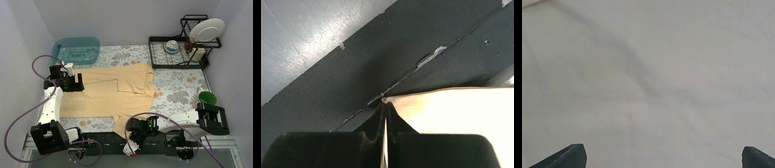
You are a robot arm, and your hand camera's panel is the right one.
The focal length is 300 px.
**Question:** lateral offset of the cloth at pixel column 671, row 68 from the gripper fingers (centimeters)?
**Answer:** Right by 0.6 centimeters.

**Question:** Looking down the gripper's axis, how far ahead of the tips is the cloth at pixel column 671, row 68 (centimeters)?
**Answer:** 11.9 centimeters.

